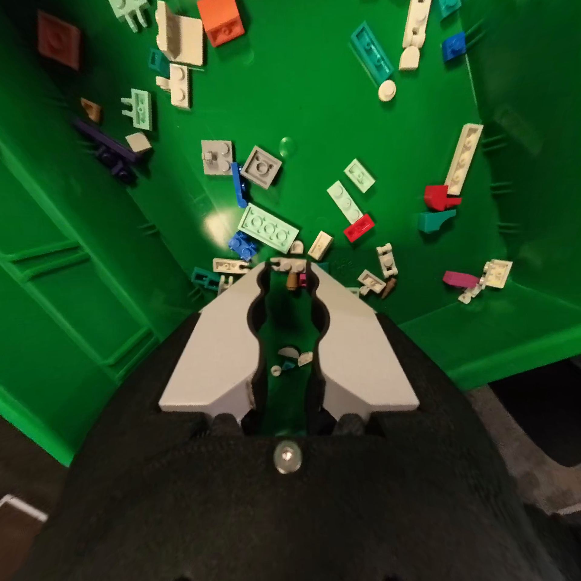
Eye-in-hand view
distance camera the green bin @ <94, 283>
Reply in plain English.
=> From the lens, the green bin @ <94, 283> is about 10.3 centimeters away.
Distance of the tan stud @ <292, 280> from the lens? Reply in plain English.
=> The tan stud @ <292, 280> appears at a camera distance of 15.2 centimeters.
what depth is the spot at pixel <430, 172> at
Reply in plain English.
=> In this image, the depth of the spot at pixel <430, 172> is roughly 13.2 centimeters.
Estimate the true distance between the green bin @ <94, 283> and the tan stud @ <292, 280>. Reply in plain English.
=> The segment joining the green bin @ <94, 283> and the tan stud @ <292, 280> has a length of 9.7 centimeters.
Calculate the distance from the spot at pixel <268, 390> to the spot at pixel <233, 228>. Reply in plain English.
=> A string stretched from the spot at pixel <268, 390> to the spot at pixel <233, 228> would measure 11.5 centimeters.
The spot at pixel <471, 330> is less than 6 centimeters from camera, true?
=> no
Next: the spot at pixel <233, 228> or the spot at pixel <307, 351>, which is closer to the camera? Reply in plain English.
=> Between the spot at pixel <233, 228> and the spot at pixel <307, 351>, the one closer to the camera is the spot at pixel <233, 228>.
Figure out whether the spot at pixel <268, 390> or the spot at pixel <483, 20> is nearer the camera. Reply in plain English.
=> The nearer to the camera, of the spot at pixel <483, 20> and the spot at pixel <268, 390>, is the spot at pixel <483, 20>.
